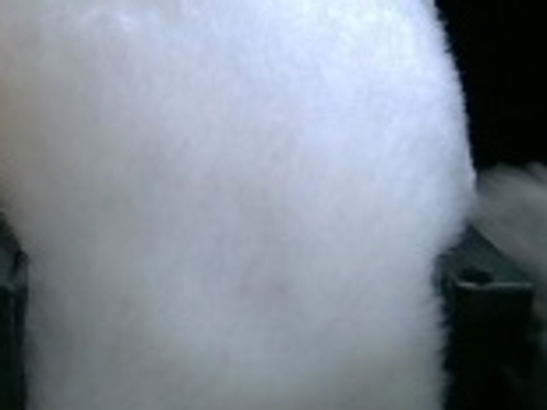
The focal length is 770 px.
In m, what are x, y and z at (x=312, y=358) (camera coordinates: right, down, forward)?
(0.004, 0.016, 0.081)

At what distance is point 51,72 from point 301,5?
2.7cm

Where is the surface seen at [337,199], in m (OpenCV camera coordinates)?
(0.006, -0.001, 0.081)

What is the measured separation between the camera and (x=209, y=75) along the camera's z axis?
7.9 cm

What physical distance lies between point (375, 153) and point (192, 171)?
1.9 cm

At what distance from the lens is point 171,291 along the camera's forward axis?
3.10 inches

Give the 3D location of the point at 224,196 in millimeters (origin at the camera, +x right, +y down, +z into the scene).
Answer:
(-5, -1, 79)

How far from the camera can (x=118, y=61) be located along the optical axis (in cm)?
7.8

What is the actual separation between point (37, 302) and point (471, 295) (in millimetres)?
45

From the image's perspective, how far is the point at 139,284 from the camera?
0.079 metres

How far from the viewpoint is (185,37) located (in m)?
0.078

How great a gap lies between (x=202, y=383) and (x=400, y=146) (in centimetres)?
3.2

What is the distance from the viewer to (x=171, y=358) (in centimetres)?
7.9

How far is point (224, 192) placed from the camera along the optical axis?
0.079 meters

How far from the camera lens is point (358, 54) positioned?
83 millimetres

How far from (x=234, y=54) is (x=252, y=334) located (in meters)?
0.029

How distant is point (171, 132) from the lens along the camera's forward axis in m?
0.078
